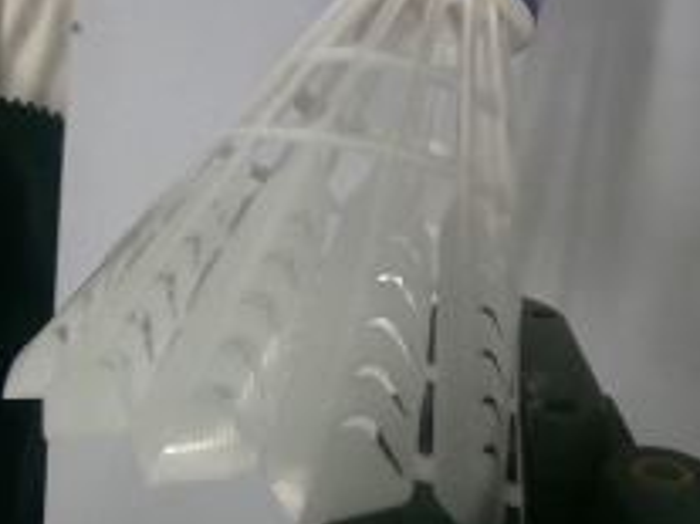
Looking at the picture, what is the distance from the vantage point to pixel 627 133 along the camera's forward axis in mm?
155

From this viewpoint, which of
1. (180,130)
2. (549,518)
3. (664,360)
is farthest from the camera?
(180,130)

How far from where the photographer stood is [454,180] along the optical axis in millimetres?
81

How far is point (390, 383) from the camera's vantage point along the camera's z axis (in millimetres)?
77

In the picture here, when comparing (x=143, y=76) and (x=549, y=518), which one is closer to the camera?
(x=549, y=518)

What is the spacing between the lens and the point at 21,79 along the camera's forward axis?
0.714 ft

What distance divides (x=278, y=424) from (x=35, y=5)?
0.613ft

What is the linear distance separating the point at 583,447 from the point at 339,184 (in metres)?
0.039

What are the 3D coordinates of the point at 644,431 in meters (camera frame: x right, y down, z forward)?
(0.066, 0.038, 0.156)

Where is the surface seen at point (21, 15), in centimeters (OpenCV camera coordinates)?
(-9.1, -6.8, 21.8)

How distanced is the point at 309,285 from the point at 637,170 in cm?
10.3

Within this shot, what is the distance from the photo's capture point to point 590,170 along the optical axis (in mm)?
157

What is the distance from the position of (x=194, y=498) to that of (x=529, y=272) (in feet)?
0.326

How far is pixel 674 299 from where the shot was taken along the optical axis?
0.154m

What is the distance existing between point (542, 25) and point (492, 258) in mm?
94

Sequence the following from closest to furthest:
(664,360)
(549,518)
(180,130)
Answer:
(549,518), (664,360), (180,130)

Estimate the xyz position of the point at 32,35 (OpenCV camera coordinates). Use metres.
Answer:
(-0.088, -0.063, 0.219)

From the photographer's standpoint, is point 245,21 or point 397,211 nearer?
point 397,211

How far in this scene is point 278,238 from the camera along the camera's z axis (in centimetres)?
7.9

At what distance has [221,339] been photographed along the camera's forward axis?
3.02 inches

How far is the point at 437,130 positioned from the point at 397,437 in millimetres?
34

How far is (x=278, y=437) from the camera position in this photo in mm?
75

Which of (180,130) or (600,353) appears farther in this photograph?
(180,130)
